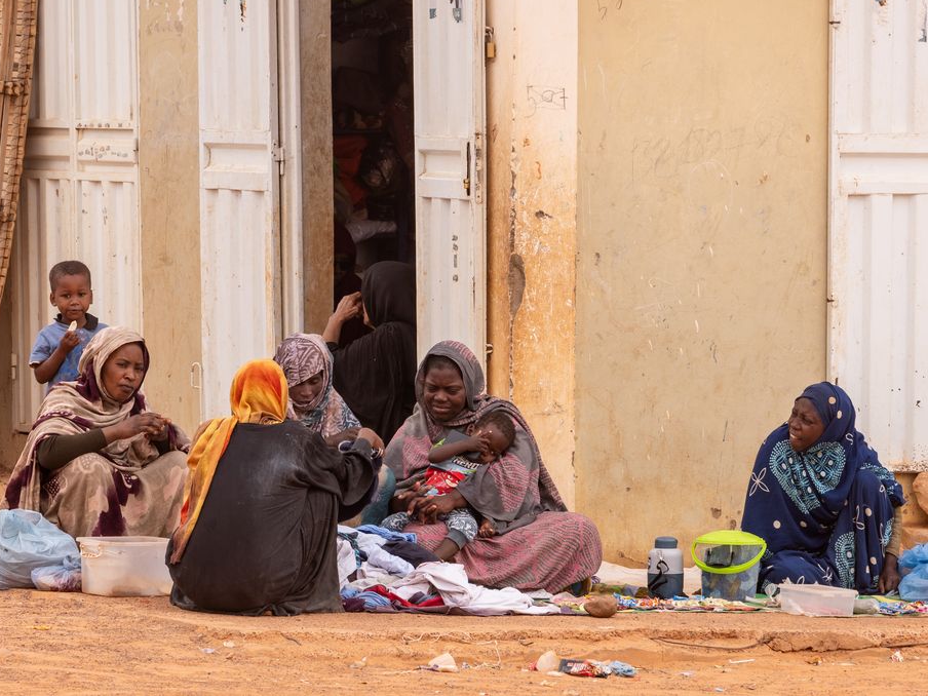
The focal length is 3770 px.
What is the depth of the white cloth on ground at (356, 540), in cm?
1492.2
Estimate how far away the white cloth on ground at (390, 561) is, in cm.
1461.7
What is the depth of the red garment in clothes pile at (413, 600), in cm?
1420.3
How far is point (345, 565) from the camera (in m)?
14.523
